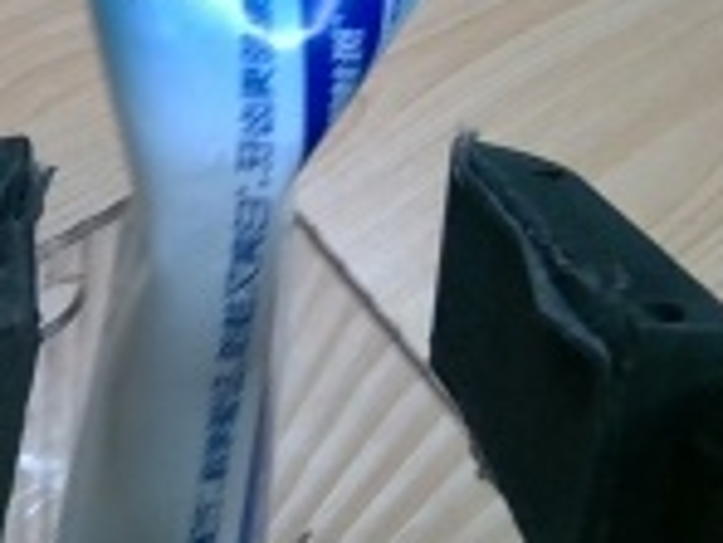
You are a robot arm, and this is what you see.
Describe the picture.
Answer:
A blurry close-up shows a blue and white printed tube between two dark gripper fingers, above a light wood-grain surface.
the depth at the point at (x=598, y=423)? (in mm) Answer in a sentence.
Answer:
The point at (x=598, y=423) is at a depth of 81 mm.
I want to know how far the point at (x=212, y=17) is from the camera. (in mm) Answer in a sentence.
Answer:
Along the camera's viewing axis, the point at (x=212, y=17) is 84 mm out.
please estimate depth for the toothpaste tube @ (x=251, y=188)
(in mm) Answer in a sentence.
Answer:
The toothpaste tube @ (x=251, y=188) is at a depth of 89 mm.
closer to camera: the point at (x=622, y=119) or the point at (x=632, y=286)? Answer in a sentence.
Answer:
Out of the point at (x=622, y=119) and the point at (x=632, y=286), closest to the camera is the point at (x=632, y=286).
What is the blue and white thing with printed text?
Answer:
It looks like a squeezable tube, such as a toothpaste tube.
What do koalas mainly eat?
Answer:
Eucalyptus leaves
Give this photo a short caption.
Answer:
Printed tube between dark gripper fingers
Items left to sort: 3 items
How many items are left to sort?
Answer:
3 items
